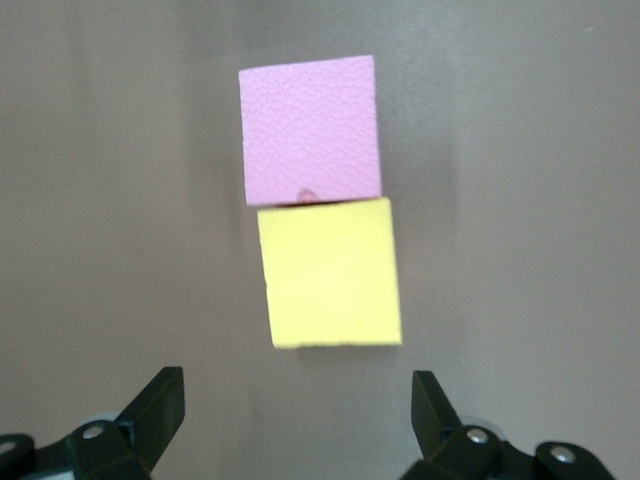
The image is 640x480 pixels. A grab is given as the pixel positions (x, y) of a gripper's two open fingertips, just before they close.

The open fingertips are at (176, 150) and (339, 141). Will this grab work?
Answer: No

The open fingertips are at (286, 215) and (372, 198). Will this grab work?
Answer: No

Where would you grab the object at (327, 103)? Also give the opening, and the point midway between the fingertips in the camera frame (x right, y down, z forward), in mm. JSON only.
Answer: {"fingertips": [[249, 215], [412, 198]], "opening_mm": 85, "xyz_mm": [3, -19, 198]}

